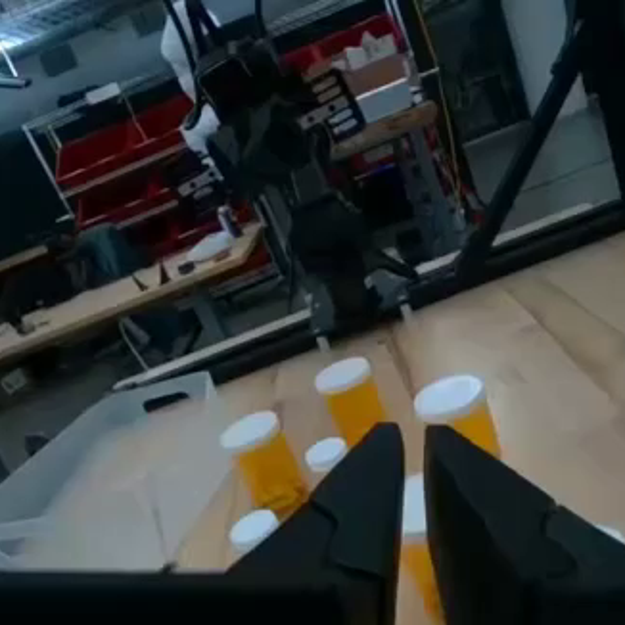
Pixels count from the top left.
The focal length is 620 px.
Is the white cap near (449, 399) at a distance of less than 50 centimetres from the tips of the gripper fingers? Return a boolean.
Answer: true
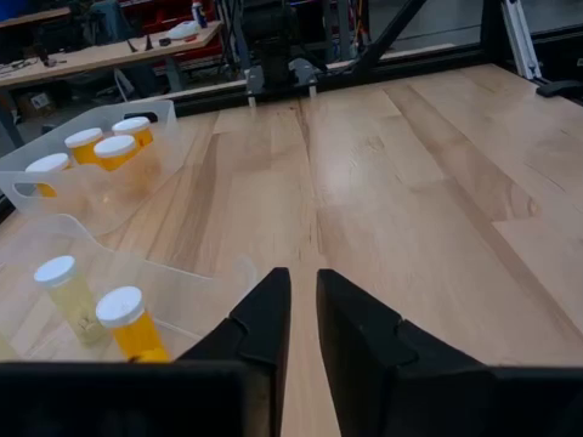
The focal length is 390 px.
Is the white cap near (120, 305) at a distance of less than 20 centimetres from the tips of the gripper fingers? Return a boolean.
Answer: true
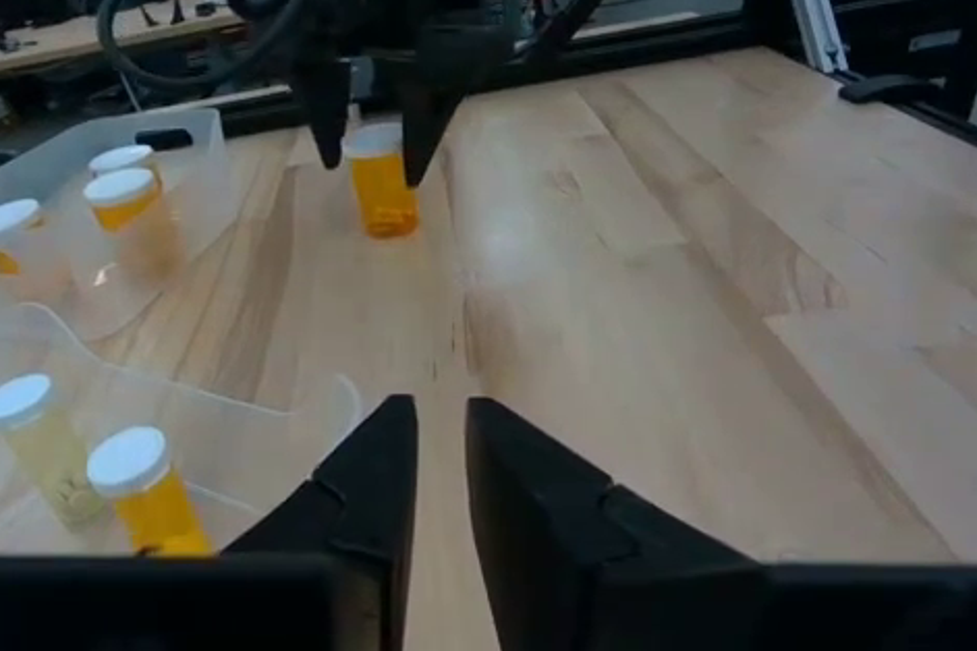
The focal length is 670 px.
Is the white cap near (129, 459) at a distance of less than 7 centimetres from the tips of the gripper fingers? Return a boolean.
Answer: false
